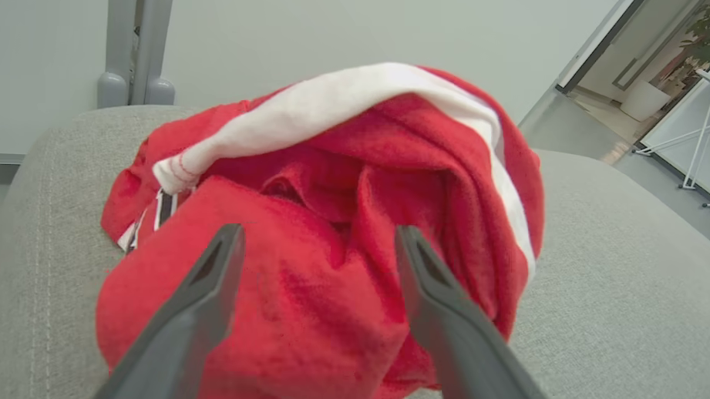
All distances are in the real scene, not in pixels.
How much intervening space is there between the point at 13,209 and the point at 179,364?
27.4 cm

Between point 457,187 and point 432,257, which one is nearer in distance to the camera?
point 432,257

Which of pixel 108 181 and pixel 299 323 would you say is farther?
pixel 108 181

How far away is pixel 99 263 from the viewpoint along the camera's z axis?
199 mm

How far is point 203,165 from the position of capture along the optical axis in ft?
0.464

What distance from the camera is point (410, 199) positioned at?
136 mm

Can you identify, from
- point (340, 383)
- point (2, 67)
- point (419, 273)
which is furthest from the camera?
point (2, 67)

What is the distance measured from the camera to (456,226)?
13.2cm

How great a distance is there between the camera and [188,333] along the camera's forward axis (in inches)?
2.77

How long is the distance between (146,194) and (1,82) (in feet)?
1.538

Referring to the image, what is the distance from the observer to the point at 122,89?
1.712 ft

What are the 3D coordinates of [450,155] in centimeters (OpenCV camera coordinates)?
(3.0, -1.4, 12.7)

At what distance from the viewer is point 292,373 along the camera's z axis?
11.1 centimetres

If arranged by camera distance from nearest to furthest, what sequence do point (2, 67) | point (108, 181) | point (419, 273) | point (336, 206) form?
point (419, 273), point (336, 206), point (108, 181), point (2, 67)

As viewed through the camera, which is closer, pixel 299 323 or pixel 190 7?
pixel 299 323

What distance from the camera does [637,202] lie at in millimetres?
726

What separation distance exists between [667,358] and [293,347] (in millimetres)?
402

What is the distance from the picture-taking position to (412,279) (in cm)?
9.2

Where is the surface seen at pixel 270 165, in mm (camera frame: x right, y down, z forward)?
(-32, -13, 141)

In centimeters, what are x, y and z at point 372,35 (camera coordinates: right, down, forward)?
(3.1, -29.2, 68.5)

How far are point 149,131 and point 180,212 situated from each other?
0.199 metres

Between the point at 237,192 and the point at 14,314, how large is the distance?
0.168m

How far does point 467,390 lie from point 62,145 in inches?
12.78
